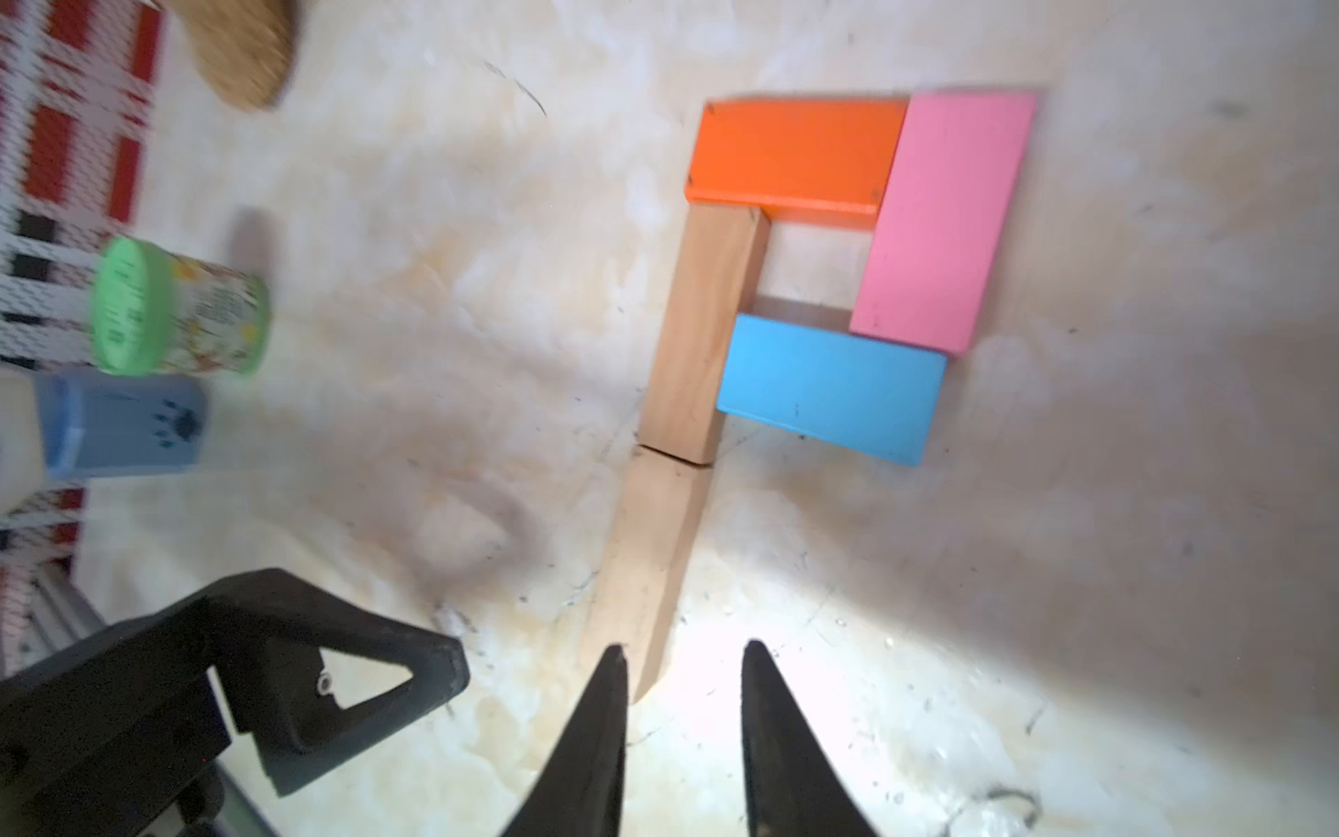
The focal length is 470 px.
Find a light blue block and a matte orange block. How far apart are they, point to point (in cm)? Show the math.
Light blue block: pixel (833, 384), depth ≈ 13.0 cm
Matte orange block: pixel (791, 155), depth ≈ 13.7 cm
Difference in the image plane ≈ 6.4 cm
Depth difference = 13.7 - 13.0 = 0.7 cm
Total distance = √(difference in the image plane² + depth difference²) = √(6.4² + 0.7²) = 6.4 cm
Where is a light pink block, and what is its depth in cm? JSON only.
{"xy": [941, 217], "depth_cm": 12.0}
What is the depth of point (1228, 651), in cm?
10.6
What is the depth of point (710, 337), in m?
0.147
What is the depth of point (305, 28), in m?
0.276
